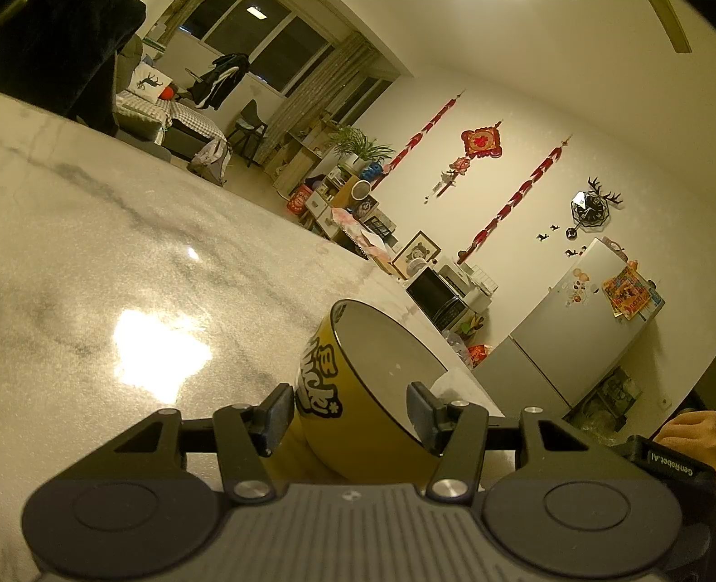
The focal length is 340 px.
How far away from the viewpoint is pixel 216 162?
278.8 cm

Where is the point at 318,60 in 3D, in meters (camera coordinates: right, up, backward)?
(-0.582, 3.597, -4.397)

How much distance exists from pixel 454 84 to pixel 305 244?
13.451 ft

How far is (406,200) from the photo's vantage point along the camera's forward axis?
3461 millimetres

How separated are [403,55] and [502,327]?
3552 mm

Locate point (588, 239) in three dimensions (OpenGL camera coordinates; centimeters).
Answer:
(184.1, 43.6, -224.0)

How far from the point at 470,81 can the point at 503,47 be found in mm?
926

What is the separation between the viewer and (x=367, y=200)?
3725 mm

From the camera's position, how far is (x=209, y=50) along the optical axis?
136.36 inches

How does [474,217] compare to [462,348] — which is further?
[474,217]

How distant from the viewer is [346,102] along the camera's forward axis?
4.772 meters

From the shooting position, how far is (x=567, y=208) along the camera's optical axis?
2401 mm

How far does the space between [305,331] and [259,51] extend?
5226 millimetres

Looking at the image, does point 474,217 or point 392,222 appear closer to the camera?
point 474,217

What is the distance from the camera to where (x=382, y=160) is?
12.540 feet

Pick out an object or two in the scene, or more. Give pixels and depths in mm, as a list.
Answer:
- marble tabletop (110,250): 175 mm

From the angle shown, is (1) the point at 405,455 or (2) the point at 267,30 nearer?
(1) the point at 405,455

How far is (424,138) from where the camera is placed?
3538mm
